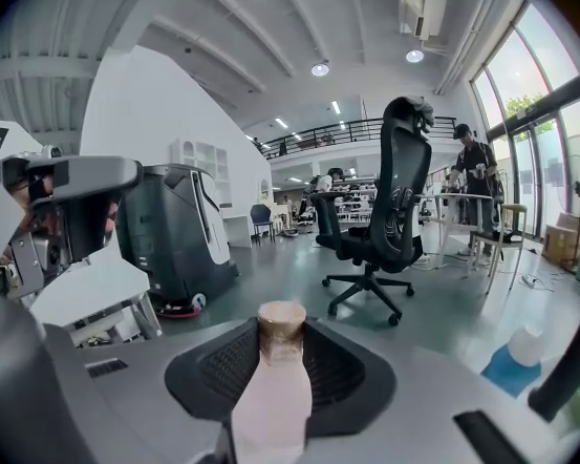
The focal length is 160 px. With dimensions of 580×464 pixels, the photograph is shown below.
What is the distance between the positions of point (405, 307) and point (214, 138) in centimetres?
363.4

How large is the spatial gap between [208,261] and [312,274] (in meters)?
0.961

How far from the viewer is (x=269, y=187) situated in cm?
448.7

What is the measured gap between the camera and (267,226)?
4048 millimetres

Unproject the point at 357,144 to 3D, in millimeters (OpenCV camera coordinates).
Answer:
(2416, -3151, 5076)

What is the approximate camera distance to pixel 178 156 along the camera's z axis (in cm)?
189.8

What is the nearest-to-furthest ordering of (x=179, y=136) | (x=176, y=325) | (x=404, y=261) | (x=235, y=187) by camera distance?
(x=404, y=261), (x=176, y=325), (x=179, y=136), (x=235, y=187)

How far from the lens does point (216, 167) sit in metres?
2.553

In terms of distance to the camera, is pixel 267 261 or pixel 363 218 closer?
pixel 267 261

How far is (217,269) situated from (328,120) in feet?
24.881

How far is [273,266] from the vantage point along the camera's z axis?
1836 mm

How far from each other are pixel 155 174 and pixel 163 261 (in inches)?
22.07

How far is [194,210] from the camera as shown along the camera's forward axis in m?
1.045

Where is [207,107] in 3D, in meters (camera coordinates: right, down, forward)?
(-1.622, -2.506, 2.470)

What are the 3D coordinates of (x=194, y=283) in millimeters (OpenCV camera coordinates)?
(-669, 362, 969)

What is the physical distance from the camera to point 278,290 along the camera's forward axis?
1.248 metres

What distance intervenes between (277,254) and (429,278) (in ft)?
6.130

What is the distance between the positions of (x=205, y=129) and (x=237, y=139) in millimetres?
929

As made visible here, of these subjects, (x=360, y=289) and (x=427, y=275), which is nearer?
(x=360, y=289)

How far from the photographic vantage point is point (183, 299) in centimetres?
89.8

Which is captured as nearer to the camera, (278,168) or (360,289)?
(360,289)

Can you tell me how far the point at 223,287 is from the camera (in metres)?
1.247

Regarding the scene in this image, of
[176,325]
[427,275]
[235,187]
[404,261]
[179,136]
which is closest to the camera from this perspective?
[404,261]
